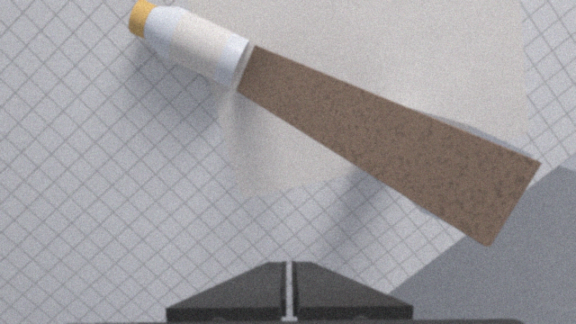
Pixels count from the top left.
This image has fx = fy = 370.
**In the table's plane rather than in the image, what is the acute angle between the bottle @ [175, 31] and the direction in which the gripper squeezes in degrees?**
~25 deg

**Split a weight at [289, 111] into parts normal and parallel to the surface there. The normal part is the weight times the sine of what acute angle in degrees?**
~37 deg

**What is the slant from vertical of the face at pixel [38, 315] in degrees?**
~90 deg

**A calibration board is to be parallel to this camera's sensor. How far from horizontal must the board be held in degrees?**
~14 deg

